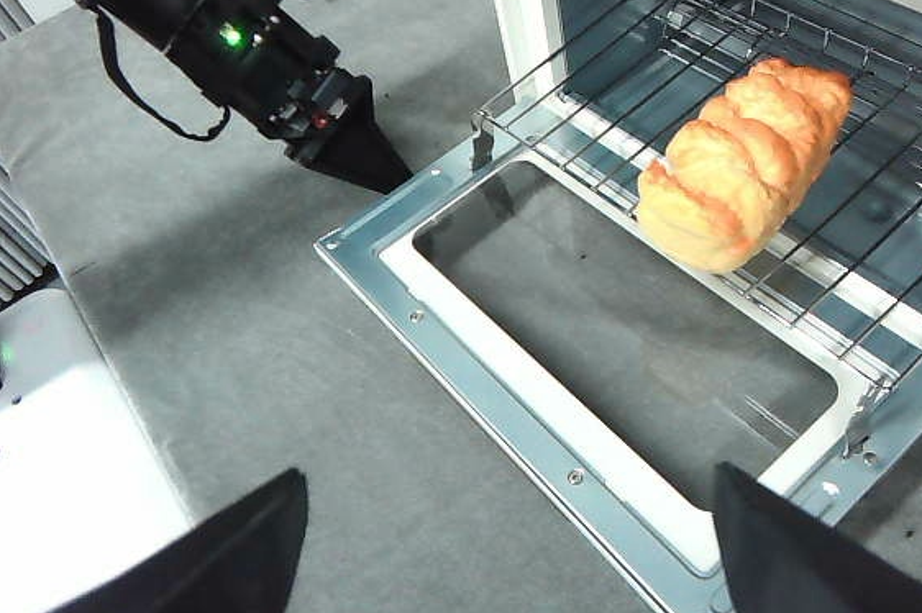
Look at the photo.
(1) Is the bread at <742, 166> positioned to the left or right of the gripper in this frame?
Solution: Right.
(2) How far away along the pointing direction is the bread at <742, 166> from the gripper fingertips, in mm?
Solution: Approx. 193 mm.
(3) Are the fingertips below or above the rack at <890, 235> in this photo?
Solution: Below.
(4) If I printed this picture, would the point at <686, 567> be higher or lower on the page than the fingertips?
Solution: Lower.
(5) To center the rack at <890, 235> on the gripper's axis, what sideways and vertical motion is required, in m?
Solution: 0.20 m right, 0.03 m down.
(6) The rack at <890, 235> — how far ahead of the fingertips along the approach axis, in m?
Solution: Approx. 0.27 m.
